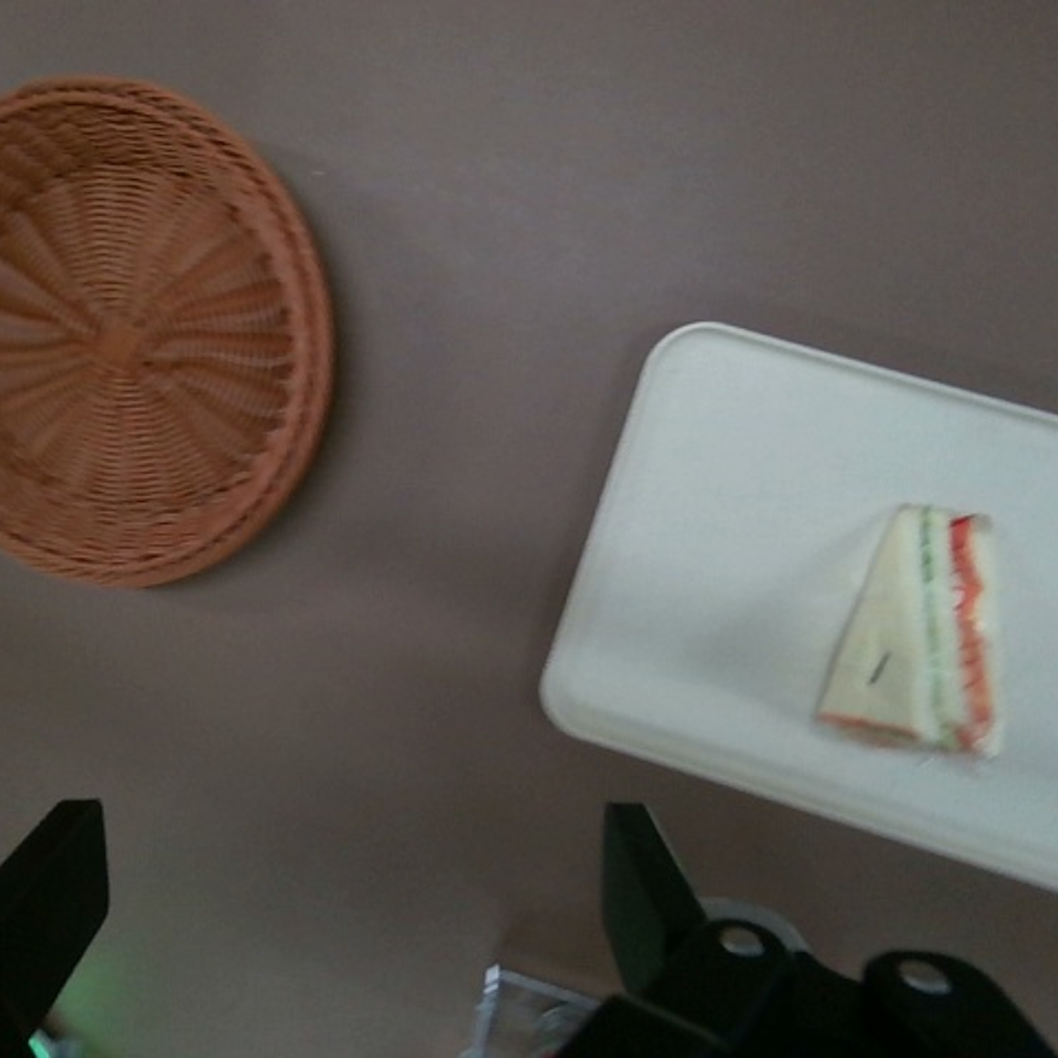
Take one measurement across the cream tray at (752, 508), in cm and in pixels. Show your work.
Physical size ≈ 26.8 cm
Edge pixels: (822, 815), (958, 391)
Size in pixels = √((958 - 822)² + (815 - 391)²) = 445 px
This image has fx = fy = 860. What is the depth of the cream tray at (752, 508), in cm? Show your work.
Distance from the camera = focal length × physical size / size in pixels = 860 × 26.8 / 445 = 51.8 cm
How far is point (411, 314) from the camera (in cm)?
52.0
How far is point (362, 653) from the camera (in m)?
0.57
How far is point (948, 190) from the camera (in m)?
0.46
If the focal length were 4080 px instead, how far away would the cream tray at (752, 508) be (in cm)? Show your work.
Distance from the camera = focal length × physical size / size in pixels = 4080 × 26.8 / 445 = 245.7 cm
